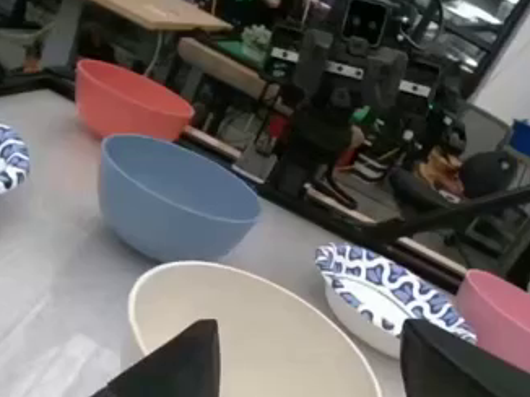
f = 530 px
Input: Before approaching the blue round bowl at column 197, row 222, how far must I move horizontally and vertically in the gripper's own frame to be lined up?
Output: It's 0.064 m to the left and 0.068 m down in the gripper's frame.
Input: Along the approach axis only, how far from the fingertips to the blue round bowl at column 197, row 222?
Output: 0.320 m more.
